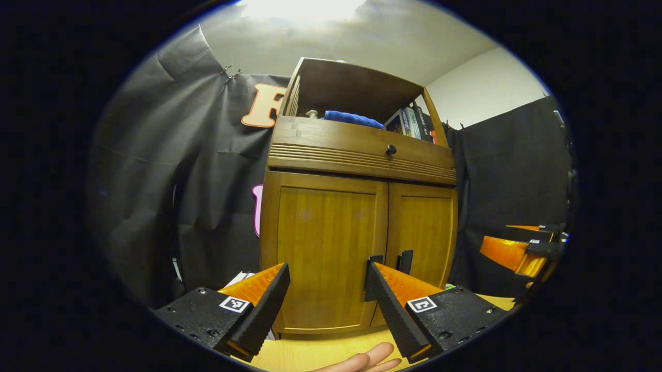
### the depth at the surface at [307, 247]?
Estimated at 31.1 cm.

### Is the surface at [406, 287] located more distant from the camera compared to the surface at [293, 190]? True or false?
false

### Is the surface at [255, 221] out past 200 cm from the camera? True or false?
false

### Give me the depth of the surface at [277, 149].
The surface at [277, 149] sits about 32.8 cm away.

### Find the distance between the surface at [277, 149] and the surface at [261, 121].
They're about 50.3 cm apart.

